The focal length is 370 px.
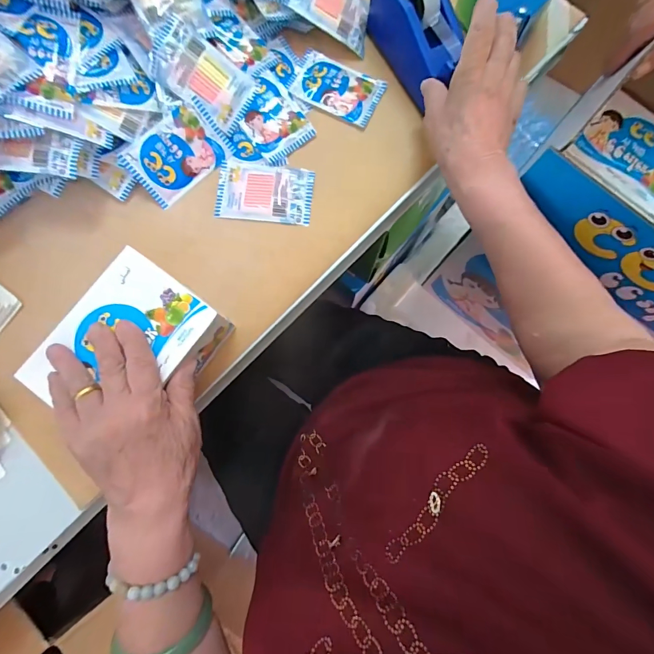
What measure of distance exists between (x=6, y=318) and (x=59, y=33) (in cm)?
28.1

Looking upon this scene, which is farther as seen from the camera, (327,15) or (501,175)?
(327,15)

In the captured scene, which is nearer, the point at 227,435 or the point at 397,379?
the point at 397,379

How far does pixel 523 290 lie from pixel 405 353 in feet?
0.762

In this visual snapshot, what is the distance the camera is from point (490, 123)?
12.83 inches

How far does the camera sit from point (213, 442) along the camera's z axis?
1.727ft

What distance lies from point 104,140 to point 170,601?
42.1cm

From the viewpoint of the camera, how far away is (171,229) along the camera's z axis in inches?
15.97

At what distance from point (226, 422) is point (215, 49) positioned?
45.6cm

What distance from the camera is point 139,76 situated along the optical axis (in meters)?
0.378

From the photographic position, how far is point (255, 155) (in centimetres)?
40.9

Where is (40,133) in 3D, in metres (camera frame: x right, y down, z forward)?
(-0.271, -0.184, 0.347)

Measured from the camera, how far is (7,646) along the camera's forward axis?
1.328 feet

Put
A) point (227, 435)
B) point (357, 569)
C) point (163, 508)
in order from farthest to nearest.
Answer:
point (227, 435)
point (163, 508)
point (357, 569)

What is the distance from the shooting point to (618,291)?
0.381 metres

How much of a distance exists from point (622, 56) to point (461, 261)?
28.8cm

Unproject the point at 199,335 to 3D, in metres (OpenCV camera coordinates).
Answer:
(-0.108, 0.007, 0.310)

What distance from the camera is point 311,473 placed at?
0.371 m

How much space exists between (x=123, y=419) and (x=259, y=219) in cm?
23.7

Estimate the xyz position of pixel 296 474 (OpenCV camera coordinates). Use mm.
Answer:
(-34, 162, 402)

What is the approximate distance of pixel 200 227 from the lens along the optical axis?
405 mm

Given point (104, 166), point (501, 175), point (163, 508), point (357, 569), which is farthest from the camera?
point (104, 166)

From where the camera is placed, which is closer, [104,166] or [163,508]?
[163,508]
